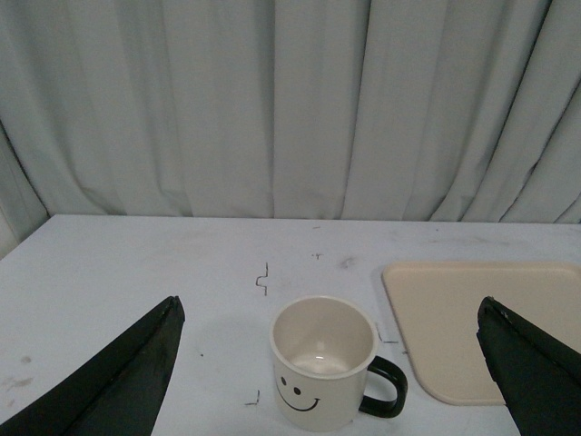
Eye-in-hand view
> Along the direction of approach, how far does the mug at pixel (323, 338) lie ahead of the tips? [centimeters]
19.1cm ahead.
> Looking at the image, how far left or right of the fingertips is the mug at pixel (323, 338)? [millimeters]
26mm right, roughly.
